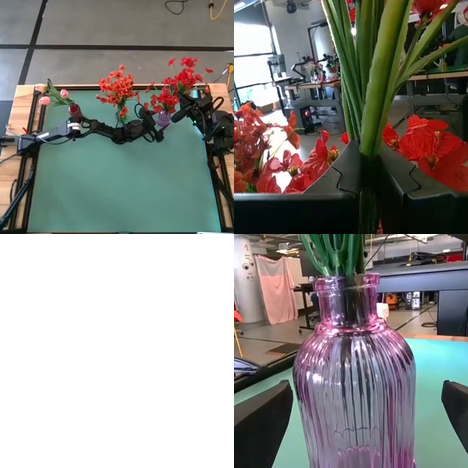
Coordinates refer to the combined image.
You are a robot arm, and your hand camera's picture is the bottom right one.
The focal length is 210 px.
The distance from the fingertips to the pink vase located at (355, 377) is 1 inch.
